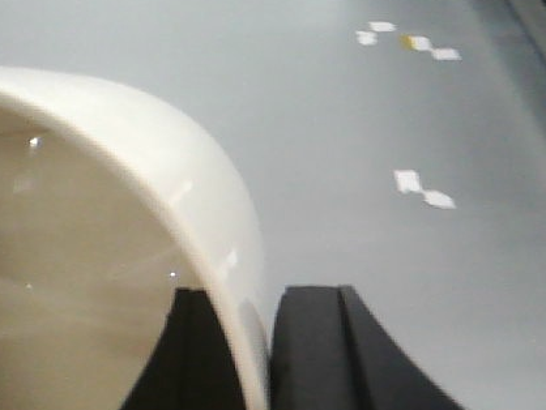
Q: Does the cream-white glossy plastic bin near (x=153, y=146) lie beyond 0.2 meters of the camera?
A: No
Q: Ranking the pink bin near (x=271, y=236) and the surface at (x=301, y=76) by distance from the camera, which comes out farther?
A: Can't see any pink bin
